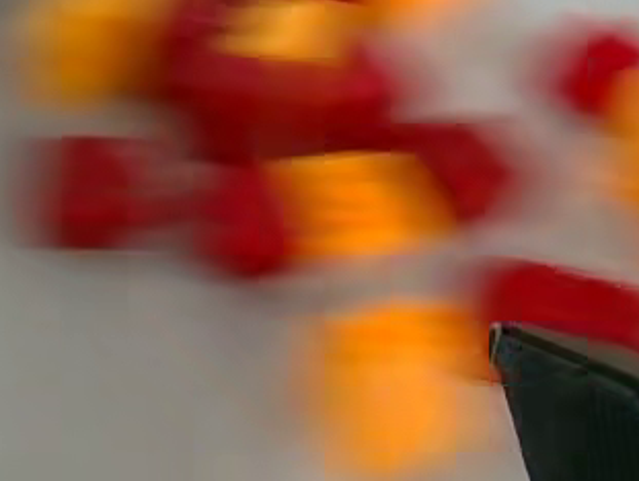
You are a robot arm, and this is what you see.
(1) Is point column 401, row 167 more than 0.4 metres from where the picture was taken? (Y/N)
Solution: N.
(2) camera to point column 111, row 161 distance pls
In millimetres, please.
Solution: 217 millimetres.
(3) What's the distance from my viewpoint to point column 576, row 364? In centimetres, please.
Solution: 8.9 centimetres.
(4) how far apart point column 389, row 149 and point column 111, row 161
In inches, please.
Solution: 3.1 inches.
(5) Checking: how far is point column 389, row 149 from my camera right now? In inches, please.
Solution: 9.4 inches.
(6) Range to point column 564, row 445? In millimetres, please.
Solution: 91 millimetres.
